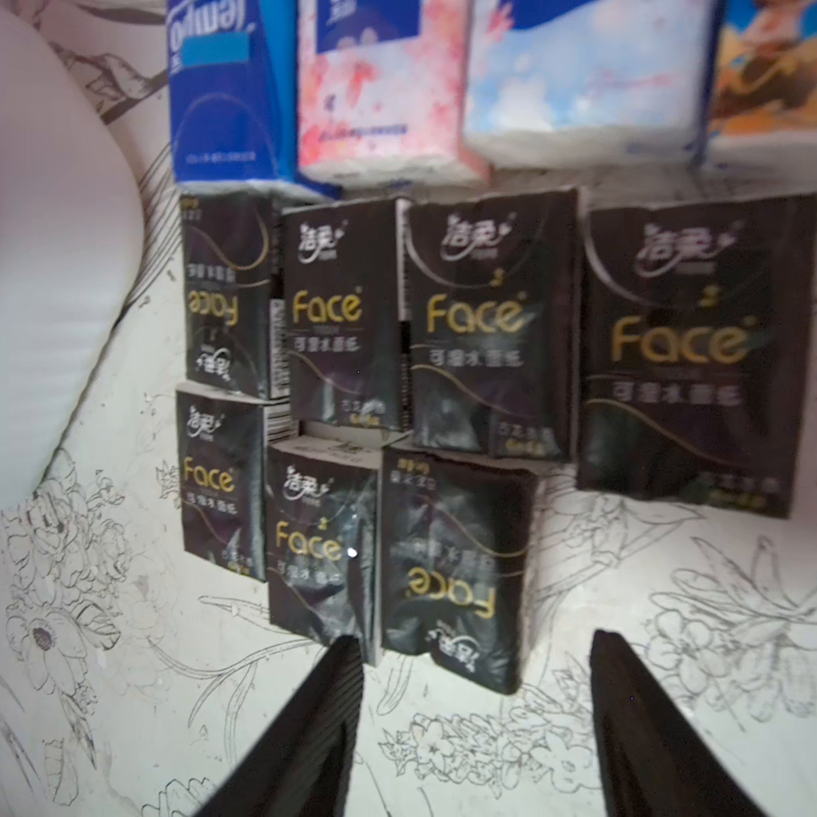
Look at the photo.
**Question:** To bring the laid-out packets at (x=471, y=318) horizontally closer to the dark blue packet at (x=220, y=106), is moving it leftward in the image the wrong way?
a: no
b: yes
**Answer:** a: no

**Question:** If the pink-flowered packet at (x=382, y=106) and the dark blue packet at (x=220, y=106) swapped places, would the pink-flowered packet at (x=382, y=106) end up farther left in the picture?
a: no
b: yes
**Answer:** b: yes

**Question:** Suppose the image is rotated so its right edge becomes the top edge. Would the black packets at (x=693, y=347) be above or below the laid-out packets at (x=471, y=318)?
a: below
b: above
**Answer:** b: above

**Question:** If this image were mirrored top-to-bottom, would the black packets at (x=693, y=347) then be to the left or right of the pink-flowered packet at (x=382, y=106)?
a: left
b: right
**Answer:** b: right

